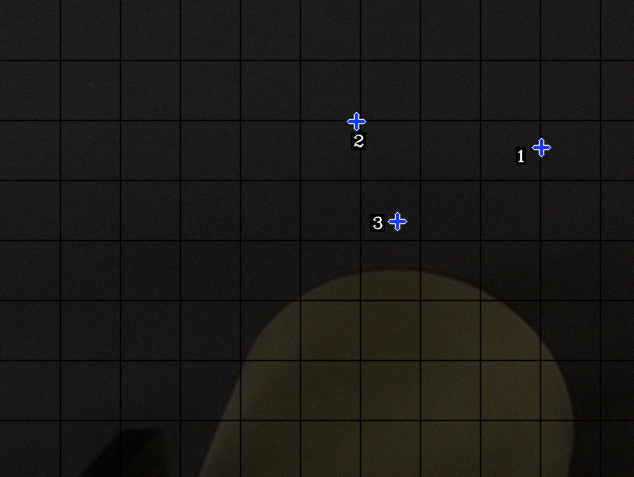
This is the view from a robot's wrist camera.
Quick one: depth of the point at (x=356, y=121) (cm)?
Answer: 18.4 cm.
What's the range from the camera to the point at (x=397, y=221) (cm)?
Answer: 18.9 cm.
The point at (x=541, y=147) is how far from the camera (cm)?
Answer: 17.8 cm.
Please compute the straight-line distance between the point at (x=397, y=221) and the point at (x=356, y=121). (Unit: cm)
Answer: 2.2 cm.
